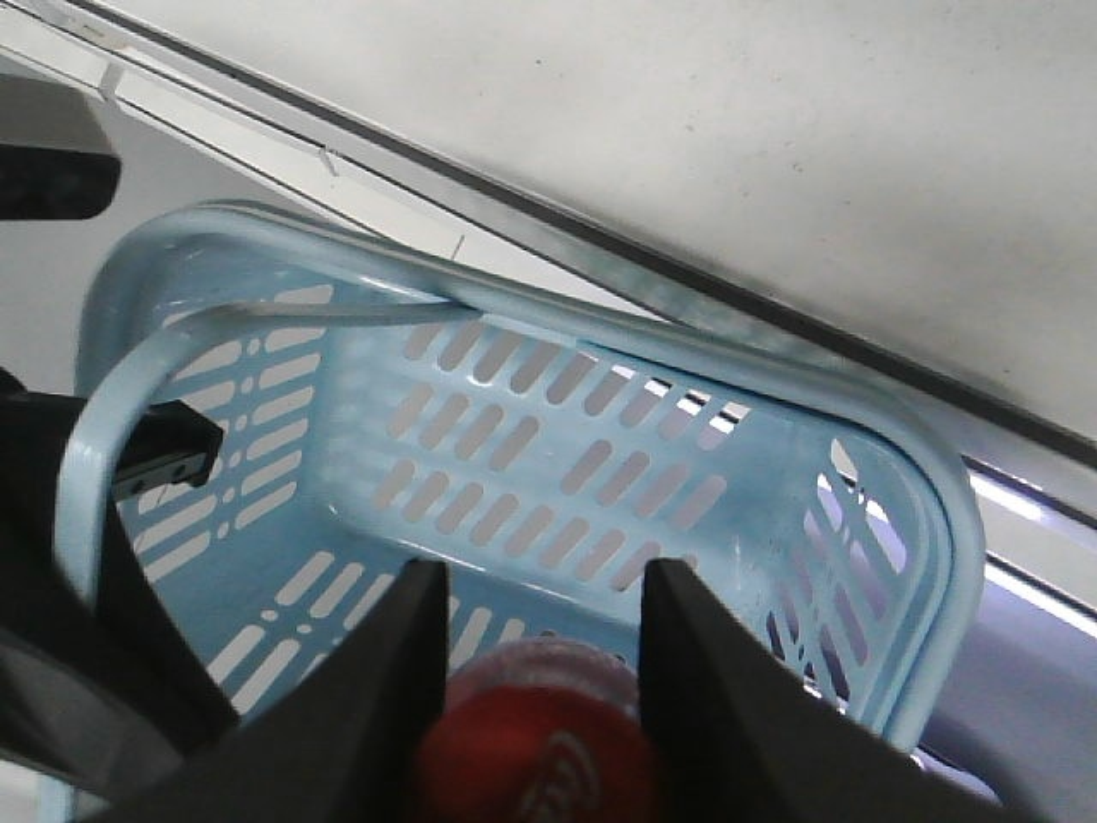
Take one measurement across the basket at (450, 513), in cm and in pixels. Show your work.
Physical span ≈ 17.5 cm
Opposite edges: (83, 416), (957, 648)
Apparent span = sqrt((957 - 83)^2 + (648 - 416)^2) = 904 px
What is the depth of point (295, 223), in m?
0.185
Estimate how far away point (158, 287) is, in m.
0.208
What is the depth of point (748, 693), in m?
0.078
